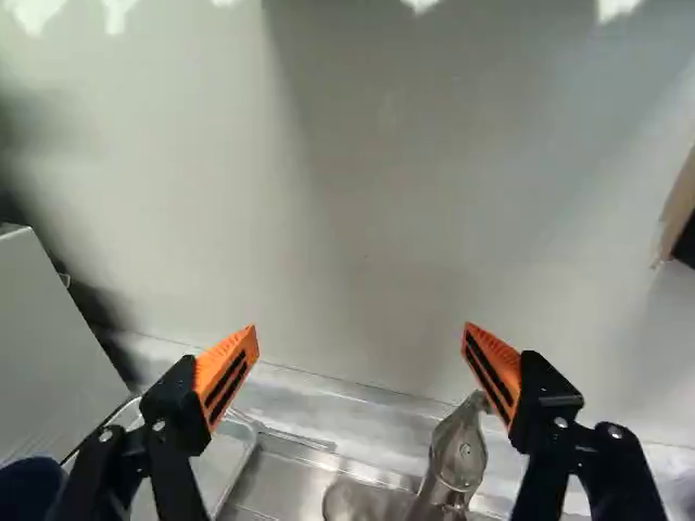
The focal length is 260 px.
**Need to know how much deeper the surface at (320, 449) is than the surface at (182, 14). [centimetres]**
17.6

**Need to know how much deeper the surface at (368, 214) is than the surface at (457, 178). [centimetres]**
3.3

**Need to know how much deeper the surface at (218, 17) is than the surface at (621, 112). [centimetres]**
3.0

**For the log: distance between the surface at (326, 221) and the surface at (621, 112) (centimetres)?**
24.5

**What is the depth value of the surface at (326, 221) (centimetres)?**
26.9

